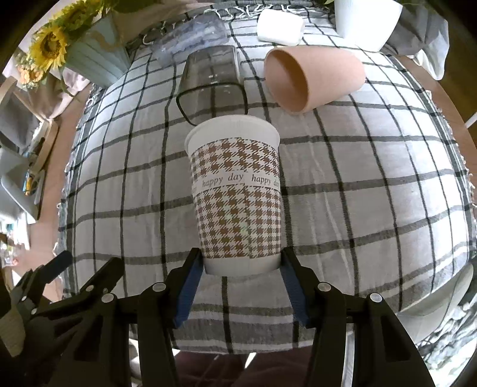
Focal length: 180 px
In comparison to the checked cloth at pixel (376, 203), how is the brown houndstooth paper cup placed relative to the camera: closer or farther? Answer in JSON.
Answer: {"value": "closer"}
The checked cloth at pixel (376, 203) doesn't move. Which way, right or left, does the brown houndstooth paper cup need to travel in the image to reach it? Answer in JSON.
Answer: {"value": "right"}
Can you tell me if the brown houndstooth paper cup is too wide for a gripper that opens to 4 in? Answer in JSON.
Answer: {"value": false}
